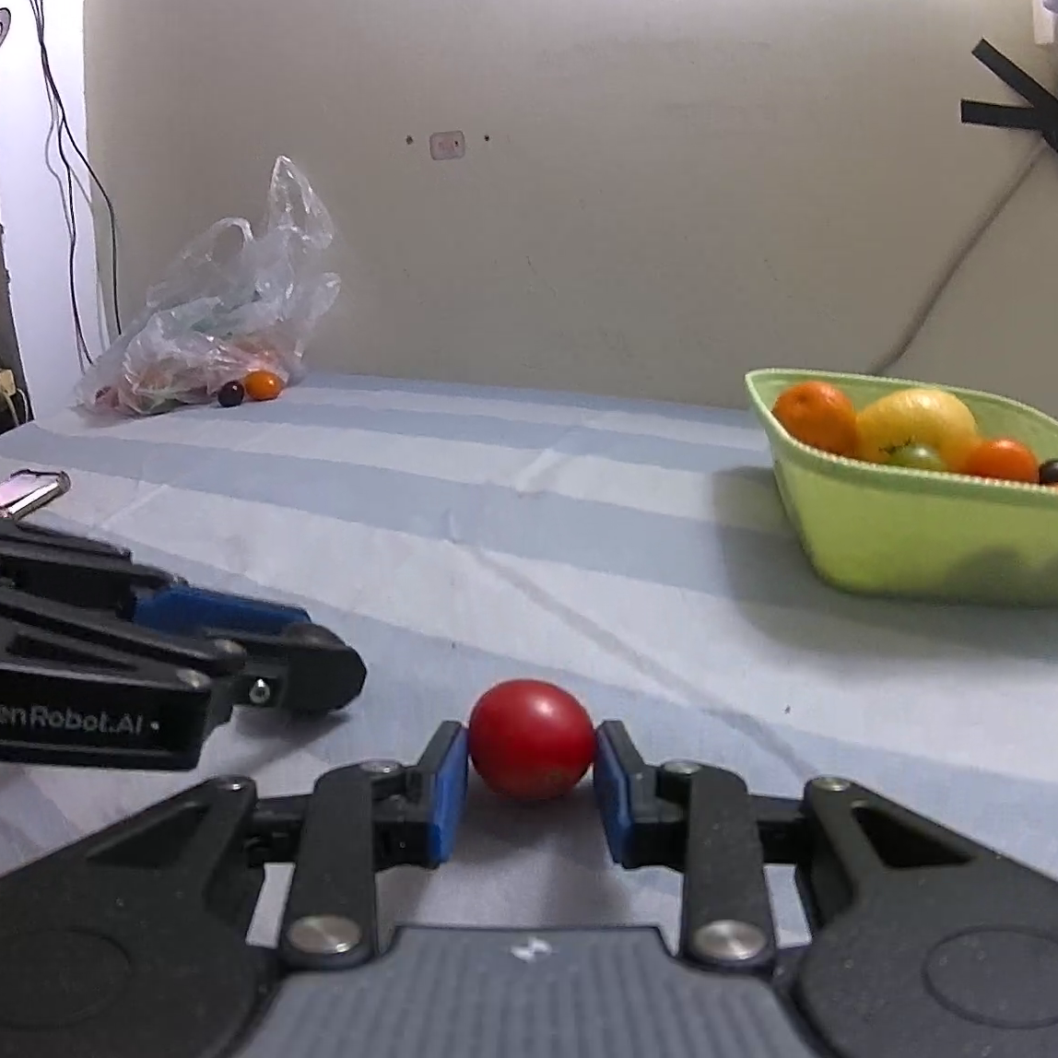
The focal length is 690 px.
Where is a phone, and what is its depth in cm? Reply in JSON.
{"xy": [23, 491], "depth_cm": 36.8}
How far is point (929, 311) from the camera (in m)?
0.41
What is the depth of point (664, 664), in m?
0.20
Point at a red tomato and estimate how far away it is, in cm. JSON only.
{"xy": [532, 751], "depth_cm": 13.3}
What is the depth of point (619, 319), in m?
0.52
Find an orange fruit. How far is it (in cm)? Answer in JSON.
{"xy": [263, 383], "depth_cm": 55.9}
